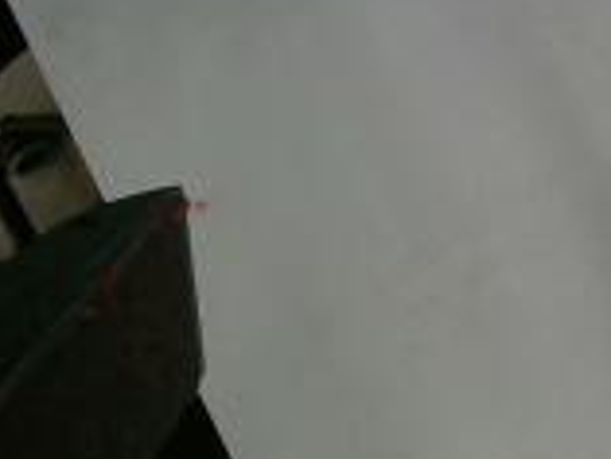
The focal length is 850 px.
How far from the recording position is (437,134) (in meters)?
0.229

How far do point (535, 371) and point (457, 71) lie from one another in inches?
3.32

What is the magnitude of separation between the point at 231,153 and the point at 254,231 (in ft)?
0.076

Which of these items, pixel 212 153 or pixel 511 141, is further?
pixel 212 153

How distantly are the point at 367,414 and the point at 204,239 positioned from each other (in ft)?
0.226

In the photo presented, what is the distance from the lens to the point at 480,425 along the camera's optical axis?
0.233 meters

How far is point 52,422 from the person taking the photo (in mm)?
73

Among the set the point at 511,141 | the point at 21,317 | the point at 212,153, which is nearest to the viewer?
the point at 21,317

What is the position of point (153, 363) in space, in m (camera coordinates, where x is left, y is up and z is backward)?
(0.014, -0.013, -0.092)

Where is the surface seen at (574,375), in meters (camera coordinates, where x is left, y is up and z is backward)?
(-0.072, -0.040, -0.222)

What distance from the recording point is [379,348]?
24.2cm

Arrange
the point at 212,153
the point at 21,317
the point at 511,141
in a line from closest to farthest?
the point at 21,317 < the point at 511,141 < the point at 212,153

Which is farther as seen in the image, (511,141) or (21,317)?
(511,141)

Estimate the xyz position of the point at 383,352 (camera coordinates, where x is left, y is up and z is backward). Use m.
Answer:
(-0.022, -0.034, -0.241)

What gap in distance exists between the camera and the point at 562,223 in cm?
21.9

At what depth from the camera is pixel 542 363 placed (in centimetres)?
22.5

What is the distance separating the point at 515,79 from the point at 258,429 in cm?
12.5

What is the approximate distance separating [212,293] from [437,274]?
0.067 m

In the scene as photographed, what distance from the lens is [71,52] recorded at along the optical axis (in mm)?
269

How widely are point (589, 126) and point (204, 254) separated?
0.382ft

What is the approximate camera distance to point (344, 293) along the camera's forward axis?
24.4 cm

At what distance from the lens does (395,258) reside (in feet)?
0.778

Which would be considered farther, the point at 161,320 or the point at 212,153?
the point at 212,153
